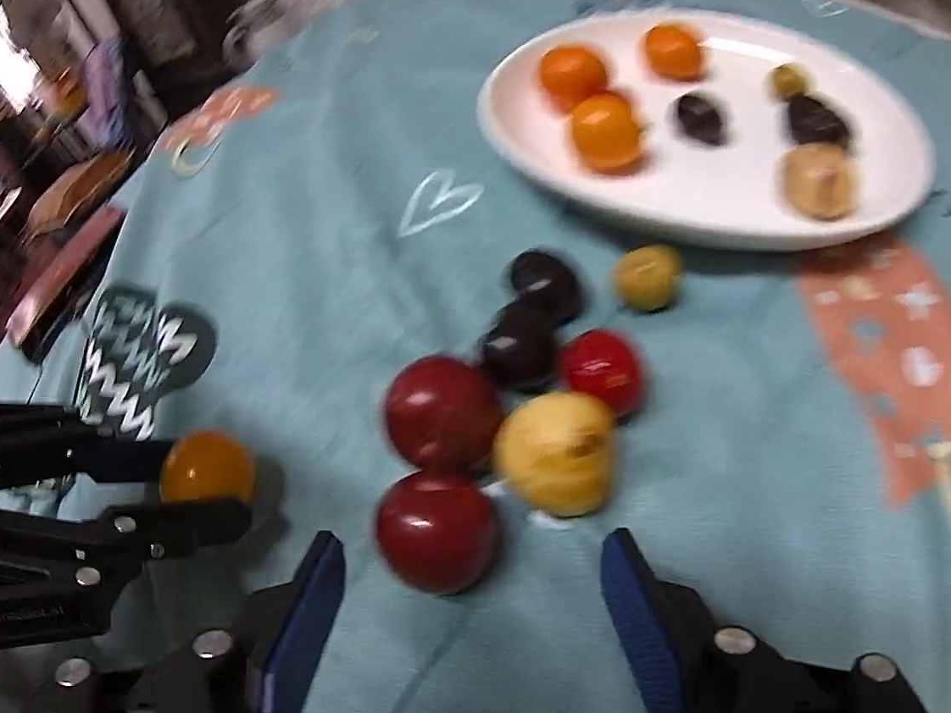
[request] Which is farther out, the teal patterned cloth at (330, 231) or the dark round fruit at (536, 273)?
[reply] teal patterned cloth
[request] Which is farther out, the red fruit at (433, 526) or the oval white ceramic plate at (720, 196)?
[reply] oval white ceramic plate
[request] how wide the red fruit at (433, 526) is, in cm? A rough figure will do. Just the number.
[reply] 4
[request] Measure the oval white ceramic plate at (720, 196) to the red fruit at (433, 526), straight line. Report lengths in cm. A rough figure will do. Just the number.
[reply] 20
